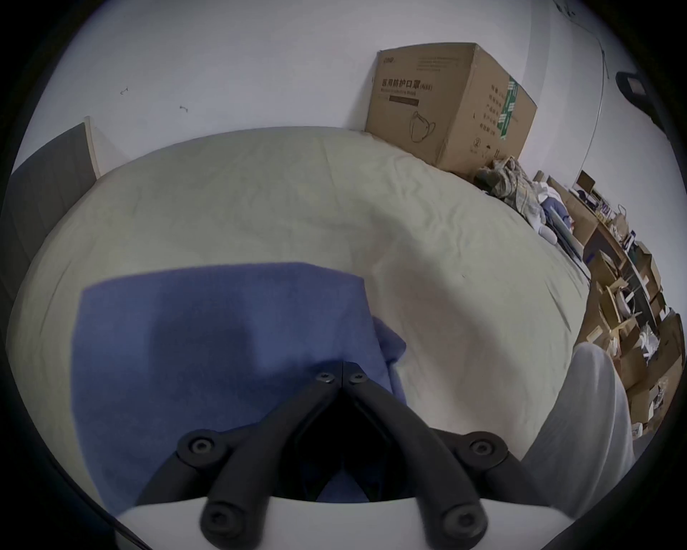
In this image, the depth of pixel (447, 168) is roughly 58.6 centimetres.
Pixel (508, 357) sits 14.8 centimetres from the camera.
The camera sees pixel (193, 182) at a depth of 27.3 centimetres.
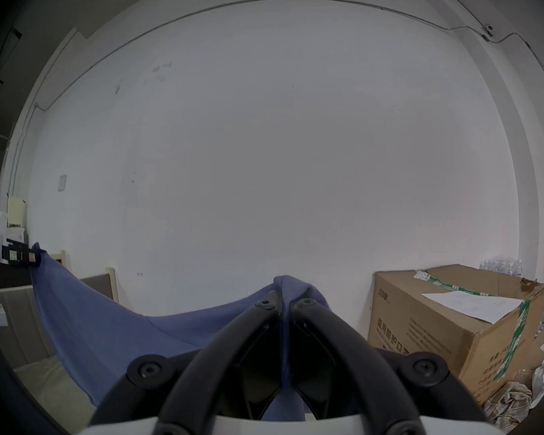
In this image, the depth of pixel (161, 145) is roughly 93.6 centimetres.
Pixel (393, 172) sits 77.1 centimetres from the camera.
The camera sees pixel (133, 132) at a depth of 98.0 centimetres.
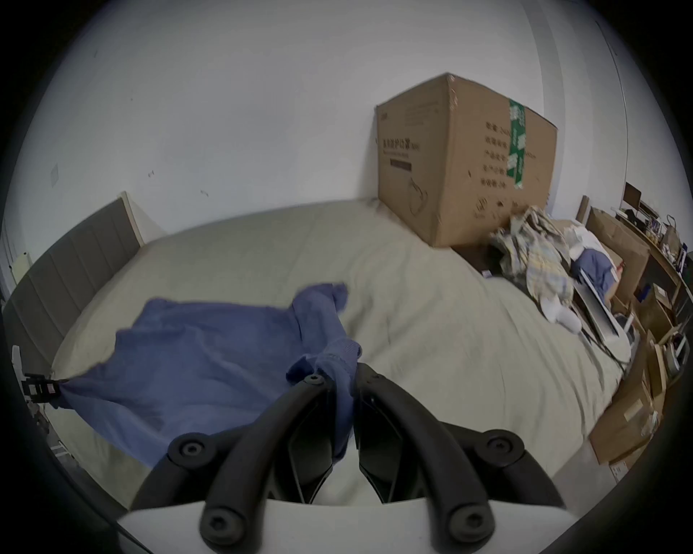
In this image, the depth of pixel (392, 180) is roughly 79.0 centimetres.
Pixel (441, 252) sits 54.1 centimetres from the camera.
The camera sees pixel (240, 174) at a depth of 84.8 centimetres.
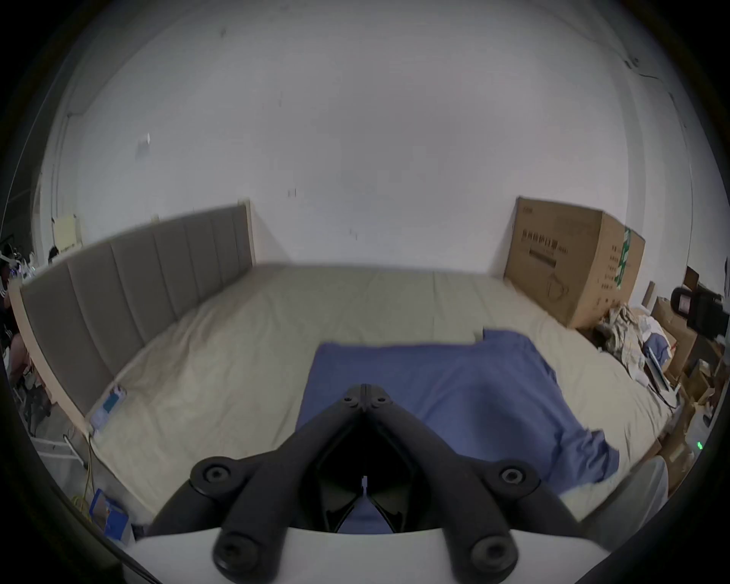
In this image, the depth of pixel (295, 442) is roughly 6.0 centimetres.
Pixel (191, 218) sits 60.3 centimetres from the camera.
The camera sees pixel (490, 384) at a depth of 41.1 centimetres.
